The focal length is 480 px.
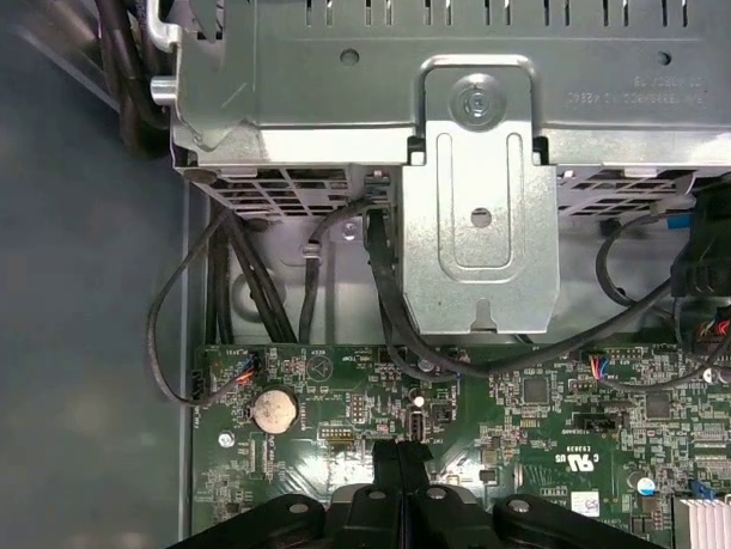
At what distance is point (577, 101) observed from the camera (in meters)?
0.150

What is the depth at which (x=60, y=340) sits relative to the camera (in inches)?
5.28

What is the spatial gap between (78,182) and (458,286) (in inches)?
4.72

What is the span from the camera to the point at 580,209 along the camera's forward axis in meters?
0.219

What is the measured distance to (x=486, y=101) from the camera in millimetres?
150

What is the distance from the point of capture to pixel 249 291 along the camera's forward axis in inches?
9.55

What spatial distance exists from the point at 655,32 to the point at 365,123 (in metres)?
0.097

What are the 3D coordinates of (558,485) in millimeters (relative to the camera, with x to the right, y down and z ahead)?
(91, 99, 220)

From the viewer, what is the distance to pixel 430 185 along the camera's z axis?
14.8 centimetres

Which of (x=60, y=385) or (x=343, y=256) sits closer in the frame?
(x=60, y=385)

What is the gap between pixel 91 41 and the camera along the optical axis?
0.144m

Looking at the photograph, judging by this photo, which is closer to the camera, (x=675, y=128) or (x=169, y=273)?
(x=675, y=128)

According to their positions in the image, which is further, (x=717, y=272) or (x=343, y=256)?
(x=343, y=256)

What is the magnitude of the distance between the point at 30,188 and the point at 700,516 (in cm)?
28.8

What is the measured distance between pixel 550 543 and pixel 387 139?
117mm

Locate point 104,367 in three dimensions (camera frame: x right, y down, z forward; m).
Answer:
(-0.087, 0.031, 0.156)

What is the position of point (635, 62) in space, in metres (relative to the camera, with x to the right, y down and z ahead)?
(0.086, -0.068, 0.150)

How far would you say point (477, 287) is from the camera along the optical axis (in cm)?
14.5

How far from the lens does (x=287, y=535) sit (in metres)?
0.095

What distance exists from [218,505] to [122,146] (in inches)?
6.44

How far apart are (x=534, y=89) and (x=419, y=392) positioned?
0.139 meters

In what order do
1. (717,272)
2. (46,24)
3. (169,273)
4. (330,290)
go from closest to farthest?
(46,24) < (717,272) < (169,273) < (330,290)

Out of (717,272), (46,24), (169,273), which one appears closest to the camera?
(46,24)
